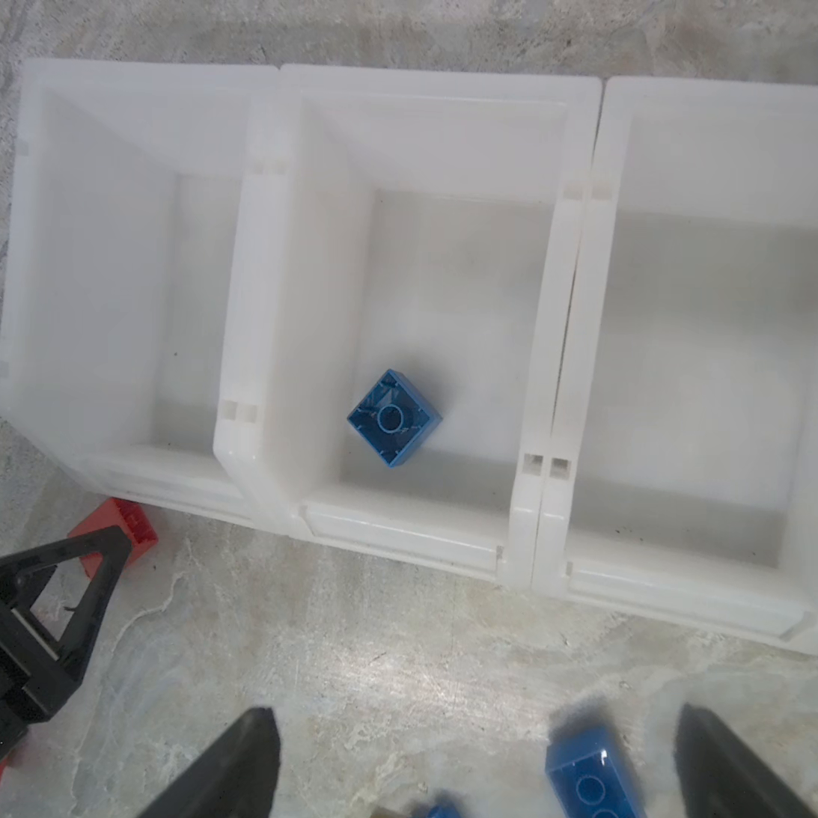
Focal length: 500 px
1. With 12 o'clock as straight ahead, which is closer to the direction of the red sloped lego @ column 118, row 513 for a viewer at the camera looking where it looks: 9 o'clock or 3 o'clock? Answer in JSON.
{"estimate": "9 o'clock"}
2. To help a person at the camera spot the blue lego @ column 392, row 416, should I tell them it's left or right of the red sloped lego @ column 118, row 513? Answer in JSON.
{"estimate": "right"}
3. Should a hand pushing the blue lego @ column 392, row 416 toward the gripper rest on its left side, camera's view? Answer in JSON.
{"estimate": "yes"}
